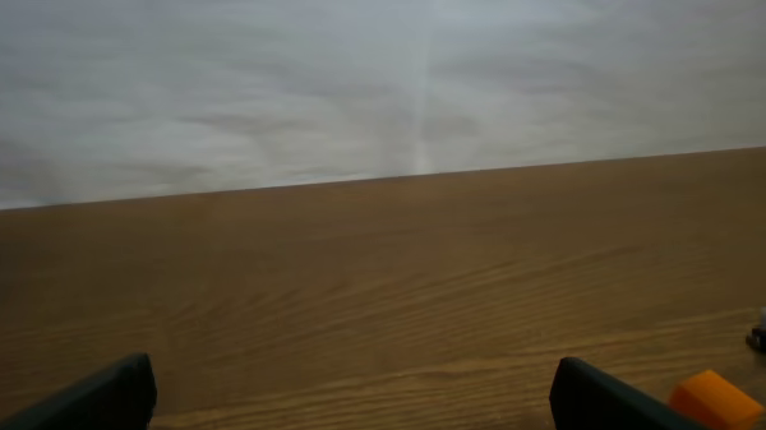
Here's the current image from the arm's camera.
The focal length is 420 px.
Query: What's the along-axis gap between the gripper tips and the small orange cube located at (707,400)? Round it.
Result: 0.10 metres
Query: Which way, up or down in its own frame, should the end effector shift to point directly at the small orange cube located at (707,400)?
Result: Down
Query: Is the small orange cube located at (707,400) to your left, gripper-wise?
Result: No
